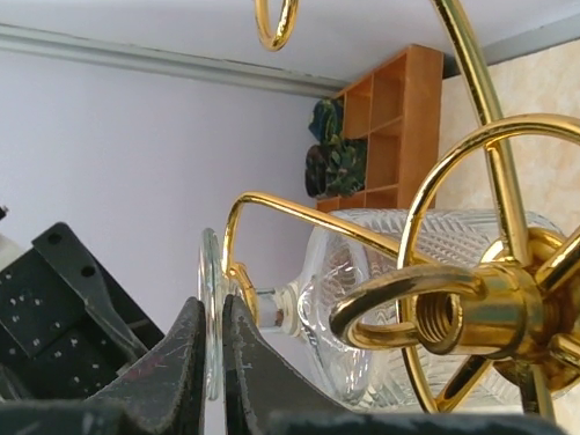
[INFO] nearer of the spot at (286, 383) and the spot at (230, 169): spot at (286, 383)
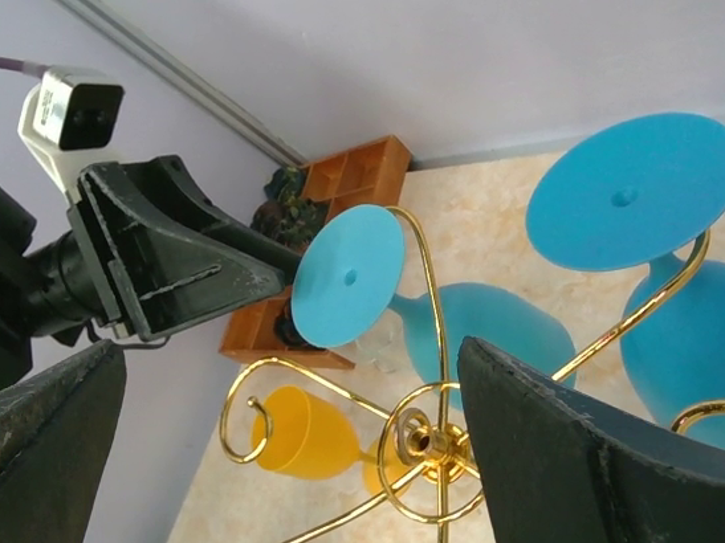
[INFO] nearer of the spot at (369, 420) and the spot at (88, 368): spot at (88, 368)
